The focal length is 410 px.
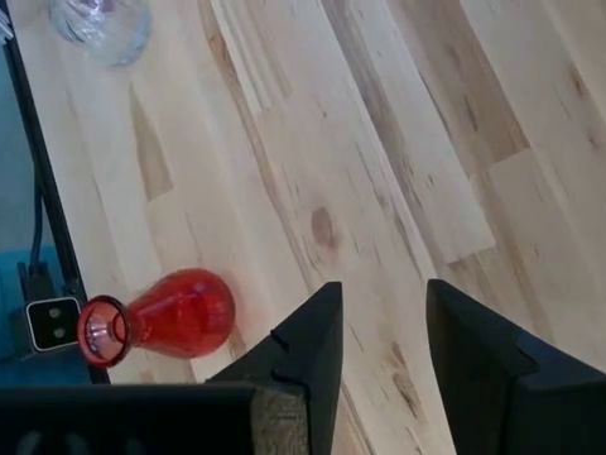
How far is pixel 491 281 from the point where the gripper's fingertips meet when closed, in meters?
0.18

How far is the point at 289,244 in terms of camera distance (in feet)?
1.06

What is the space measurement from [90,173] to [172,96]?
0.382 ft

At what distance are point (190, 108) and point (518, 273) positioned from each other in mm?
296

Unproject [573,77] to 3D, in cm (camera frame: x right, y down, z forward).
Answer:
(17.0, -9.4, 23.9)

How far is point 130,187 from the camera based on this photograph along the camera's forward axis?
394mm

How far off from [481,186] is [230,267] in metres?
0.20

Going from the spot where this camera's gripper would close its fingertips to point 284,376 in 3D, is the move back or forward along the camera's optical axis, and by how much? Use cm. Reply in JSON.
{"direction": "back", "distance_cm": 4.7}

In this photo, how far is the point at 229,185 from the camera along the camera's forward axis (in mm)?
348

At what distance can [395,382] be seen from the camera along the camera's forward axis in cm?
28.2

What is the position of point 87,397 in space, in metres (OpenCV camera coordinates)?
(-0.019, 0.015, 0.038)

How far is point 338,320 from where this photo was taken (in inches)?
3.45

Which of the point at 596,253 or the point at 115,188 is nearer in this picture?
the point at 596,253

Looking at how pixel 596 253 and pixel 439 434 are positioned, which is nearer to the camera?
pixel 596 253

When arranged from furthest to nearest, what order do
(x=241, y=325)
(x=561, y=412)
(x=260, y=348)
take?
1. (x=241, y=325)
2. (x=260, y=348)
3. (x=561, y=412)

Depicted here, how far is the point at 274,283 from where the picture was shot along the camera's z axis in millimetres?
326

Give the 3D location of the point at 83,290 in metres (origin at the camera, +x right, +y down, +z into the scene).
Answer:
(-0.208, 0.060, 0.415)

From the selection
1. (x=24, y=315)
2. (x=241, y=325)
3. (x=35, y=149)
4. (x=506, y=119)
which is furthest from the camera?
(x=35, y=149)

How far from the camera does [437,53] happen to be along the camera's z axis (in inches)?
10.91

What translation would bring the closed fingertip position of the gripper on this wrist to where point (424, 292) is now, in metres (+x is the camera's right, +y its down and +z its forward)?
(0.062, 0.026, 0.168)

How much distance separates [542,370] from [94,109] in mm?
453

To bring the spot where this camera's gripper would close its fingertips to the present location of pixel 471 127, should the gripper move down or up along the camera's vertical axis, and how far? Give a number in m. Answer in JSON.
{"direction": "up", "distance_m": 0.087}

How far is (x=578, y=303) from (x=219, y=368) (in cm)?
27.2

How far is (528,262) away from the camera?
0.812 feet

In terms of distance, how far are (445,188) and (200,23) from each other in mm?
258

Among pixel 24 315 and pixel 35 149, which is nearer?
pixel 24 315

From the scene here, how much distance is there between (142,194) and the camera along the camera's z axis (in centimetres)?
38.8
